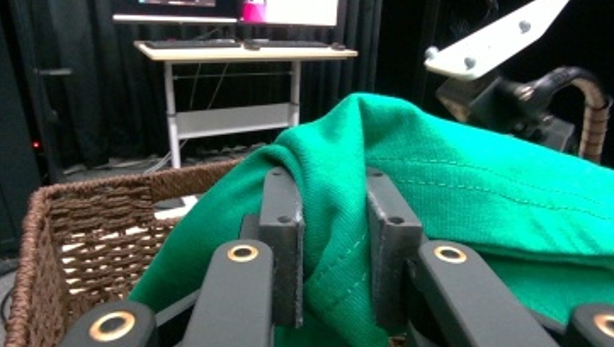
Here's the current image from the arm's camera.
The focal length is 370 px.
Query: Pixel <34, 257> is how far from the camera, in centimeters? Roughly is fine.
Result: Pixel <34, 257> sits about 22 centimeters away.
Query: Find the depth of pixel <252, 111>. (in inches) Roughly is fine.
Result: Roughly 87 inches from the viewpoint.
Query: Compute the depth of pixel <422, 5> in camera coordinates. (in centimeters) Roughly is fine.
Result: I'd say 172 centimeters.
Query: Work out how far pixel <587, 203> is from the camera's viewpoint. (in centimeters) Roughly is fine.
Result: Roughly 11 centimeters.
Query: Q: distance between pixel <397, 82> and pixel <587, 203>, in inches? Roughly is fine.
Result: Just about 70 inches.
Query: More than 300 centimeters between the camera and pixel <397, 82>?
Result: No
